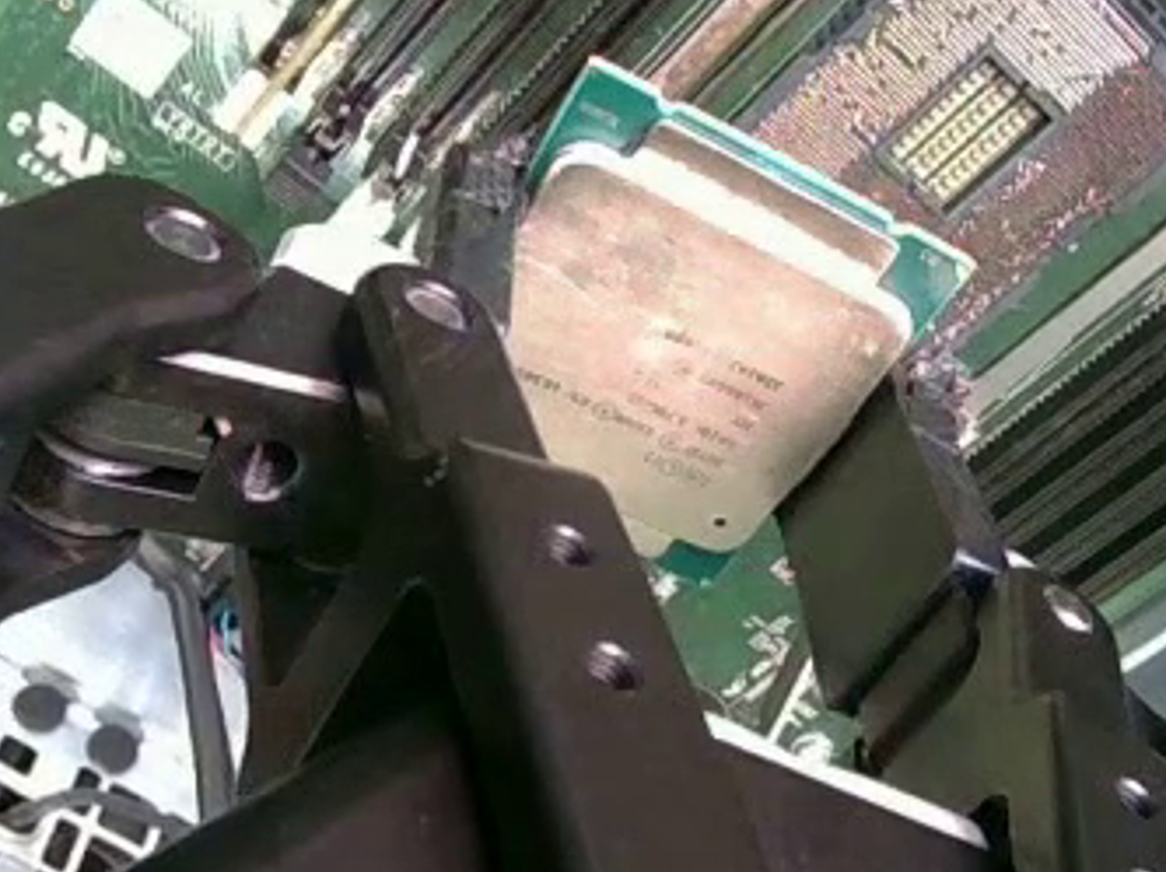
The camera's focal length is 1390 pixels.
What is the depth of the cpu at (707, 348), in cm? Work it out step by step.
True span ≈ 4.0 cm
Edge pixels: (516, 244), (845, 424)
Span in pixels = √((845 − 516)² + (424 − 244)²) = 375 px
Depth = focal length × true span ÷ span in pixels = 1390 × 4.0 ÷ 375 = 14.8 cm
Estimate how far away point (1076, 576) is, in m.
0.235
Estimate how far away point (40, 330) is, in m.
0.091
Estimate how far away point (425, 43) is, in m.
0.187
